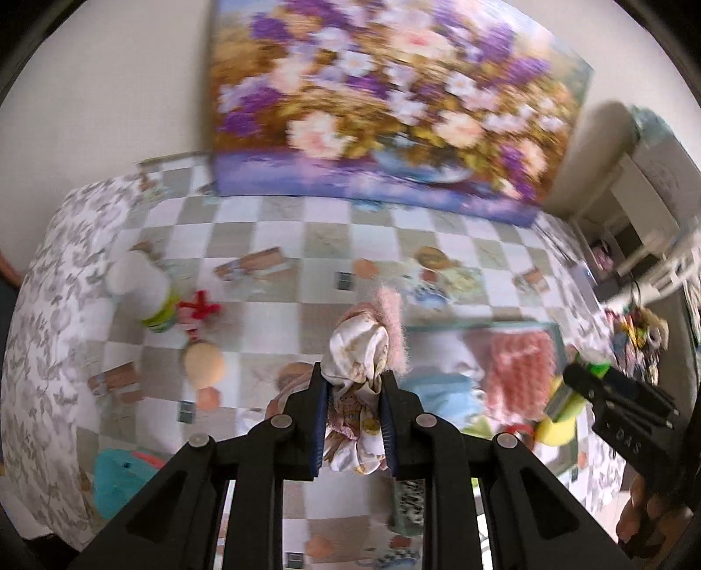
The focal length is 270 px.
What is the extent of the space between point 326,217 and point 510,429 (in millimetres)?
376

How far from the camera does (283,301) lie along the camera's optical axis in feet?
0.998

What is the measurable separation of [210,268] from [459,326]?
0.314 meters

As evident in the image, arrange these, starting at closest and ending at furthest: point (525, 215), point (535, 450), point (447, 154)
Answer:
point (535, 450) → point (447, 154) → point (525, 215)

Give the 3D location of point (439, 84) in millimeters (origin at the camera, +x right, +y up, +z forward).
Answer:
(120, 287, 256)

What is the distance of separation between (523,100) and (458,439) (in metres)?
0.460

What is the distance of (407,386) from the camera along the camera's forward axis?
10.19 inches

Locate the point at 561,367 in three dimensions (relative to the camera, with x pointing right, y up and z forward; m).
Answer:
(0.321, -0.101, 0.305)

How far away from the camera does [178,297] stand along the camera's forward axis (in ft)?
0.852

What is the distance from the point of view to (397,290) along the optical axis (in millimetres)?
333

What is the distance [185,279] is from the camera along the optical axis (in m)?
0.295

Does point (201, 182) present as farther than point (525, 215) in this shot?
No

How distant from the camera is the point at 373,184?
373 mm

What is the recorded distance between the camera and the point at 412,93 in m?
0.268

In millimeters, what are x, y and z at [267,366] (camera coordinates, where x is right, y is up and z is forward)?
(-86, -69, 270)

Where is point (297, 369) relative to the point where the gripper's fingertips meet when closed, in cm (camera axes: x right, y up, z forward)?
(-5.4, -3.7, 14.4)

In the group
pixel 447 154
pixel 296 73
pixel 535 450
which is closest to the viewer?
pixel 296 73

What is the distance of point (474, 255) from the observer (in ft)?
1.249

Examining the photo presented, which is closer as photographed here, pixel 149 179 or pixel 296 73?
pixel 296 73

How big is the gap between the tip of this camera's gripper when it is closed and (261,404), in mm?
167

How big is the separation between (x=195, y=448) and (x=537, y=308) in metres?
0.466

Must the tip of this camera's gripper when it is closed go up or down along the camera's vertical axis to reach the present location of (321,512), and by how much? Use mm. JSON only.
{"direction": "down", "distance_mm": 180}

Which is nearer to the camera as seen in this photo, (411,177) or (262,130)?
(262,130)

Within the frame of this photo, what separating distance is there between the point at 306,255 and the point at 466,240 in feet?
0.826

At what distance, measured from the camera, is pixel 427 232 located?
1.262 ft

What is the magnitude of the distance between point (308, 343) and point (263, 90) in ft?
1.053

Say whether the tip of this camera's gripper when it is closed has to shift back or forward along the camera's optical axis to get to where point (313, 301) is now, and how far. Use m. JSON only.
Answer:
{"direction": "forward", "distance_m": 0.180}
